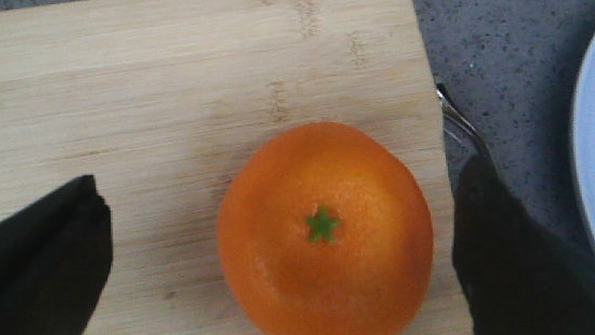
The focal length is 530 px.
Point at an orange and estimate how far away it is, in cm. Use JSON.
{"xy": [327, 229], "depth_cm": 15.9}
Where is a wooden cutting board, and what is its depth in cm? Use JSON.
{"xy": [151, 92], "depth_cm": 22.8}
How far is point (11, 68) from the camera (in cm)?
22.9
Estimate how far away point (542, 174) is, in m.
0.241
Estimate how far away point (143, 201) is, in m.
0.215
